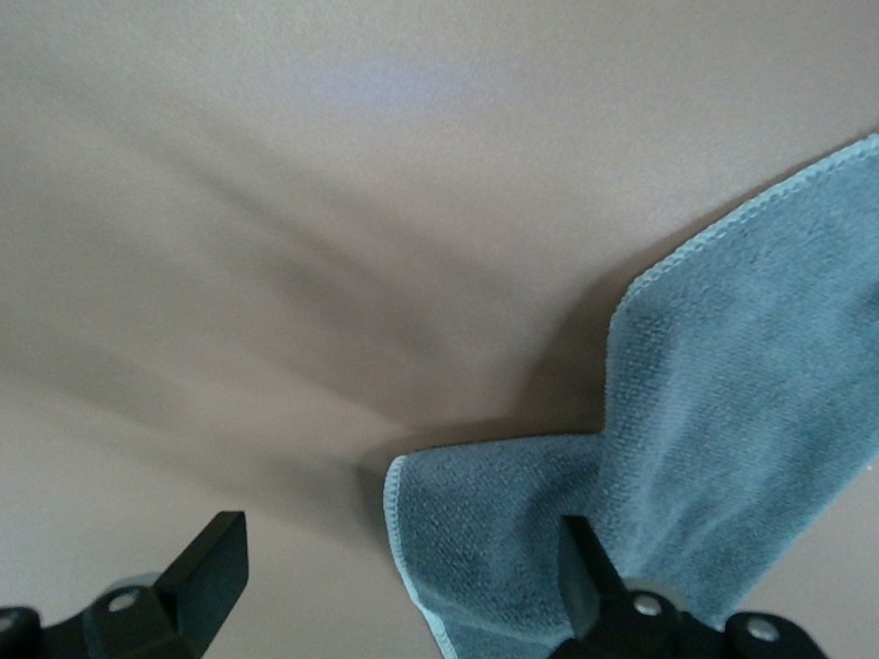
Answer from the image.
Question: What lateral offset do the fingertips have to make up to be aligned with the towel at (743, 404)?
[a] left 4.8 in [b] right 4.8 in
Answer: b

Question: What advance is still needed to bring the fingertips level with the towel?
[a] 1.3 in [b] 1.8 in
Answer: a

Question: In the gripper frame, how far must I translate up or down so I'm aligned with the towel?
[a] down 1.2 in [b] up 1.2 in
Answer: b

